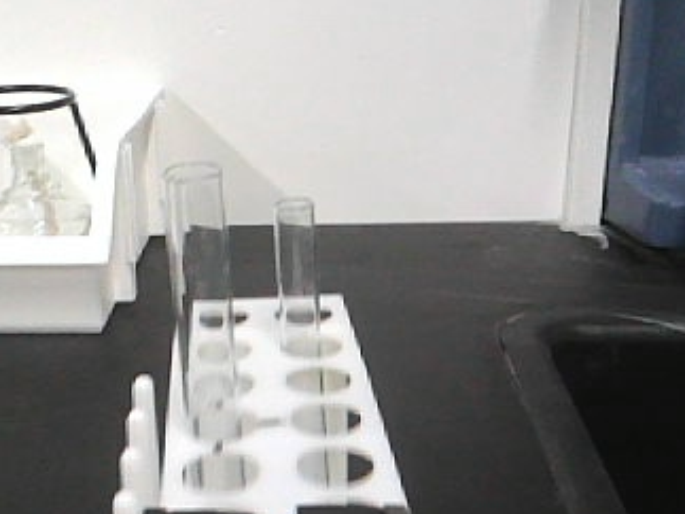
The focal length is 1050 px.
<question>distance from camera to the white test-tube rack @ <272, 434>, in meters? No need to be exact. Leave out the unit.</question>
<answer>0.33</answer>
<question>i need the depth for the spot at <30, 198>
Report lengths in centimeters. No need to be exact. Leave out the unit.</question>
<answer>69</answer>
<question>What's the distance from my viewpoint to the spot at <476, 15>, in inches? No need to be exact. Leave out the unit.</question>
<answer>31</answer>
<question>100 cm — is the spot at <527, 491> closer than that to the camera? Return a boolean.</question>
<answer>true</answer>
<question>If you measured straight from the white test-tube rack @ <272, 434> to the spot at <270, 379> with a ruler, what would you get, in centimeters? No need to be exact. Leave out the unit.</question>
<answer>4</answer>
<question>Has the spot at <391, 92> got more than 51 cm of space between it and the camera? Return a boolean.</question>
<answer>true</answer>
